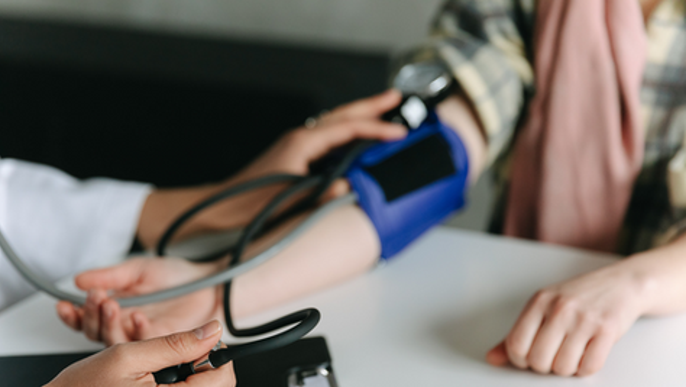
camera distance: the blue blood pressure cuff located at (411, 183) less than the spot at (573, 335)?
no
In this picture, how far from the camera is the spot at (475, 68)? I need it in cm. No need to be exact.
97 centimeters
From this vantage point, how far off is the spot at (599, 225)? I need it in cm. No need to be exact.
100 centimeters
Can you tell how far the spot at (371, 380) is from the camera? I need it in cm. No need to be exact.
71 centimeters
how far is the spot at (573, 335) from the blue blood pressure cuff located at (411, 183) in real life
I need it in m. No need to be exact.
0.24 meters
